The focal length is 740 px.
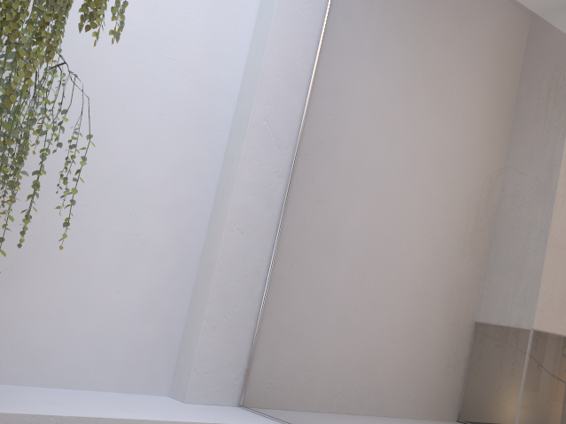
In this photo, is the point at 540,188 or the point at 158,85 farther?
the point at 158,85

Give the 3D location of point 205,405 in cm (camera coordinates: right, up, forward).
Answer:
(-34, -94, 372)

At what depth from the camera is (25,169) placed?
3.56 metres

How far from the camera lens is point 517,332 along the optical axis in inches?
96.3

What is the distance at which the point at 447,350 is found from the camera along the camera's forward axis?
2.71 metres

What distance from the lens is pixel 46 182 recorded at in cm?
360

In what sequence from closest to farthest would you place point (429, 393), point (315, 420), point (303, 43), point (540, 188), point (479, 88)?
point (540, 188) < point (429, 393) < point (479, 88) < point (315, 420) < point (303, 43)

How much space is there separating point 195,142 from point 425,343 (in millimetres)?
1721

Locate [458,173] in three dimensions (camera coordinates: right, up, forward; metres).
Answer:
(0.69, 0.15, 2.91)

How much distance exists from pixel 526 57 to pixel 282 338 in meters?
1.77

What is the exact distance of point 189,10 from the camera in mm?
3945

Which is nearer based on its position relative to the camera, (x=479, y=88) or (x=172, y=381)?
(x=479, y=88)

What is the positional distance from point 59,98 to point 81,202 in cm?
47

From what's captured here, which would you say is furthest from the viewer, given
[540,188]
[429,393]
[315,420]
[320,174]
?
[320,174]

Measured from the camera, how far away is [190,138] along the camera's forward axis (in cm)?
394

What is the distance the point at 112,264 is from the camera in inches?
147

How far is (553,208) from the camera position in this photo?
2.45 meters

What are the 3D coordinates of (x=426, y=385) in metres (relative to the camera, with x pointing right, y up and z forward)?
(0.55, -0.66, 2.76)

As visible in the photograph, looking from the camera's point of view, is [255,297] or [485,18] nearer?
[485,18]

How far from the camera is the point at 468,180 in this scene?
112 inches

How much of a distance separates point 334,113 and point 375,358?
1.34 metres

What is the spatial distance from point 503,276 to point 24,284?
2111mm

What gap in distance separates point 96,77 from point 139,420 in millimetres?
1593
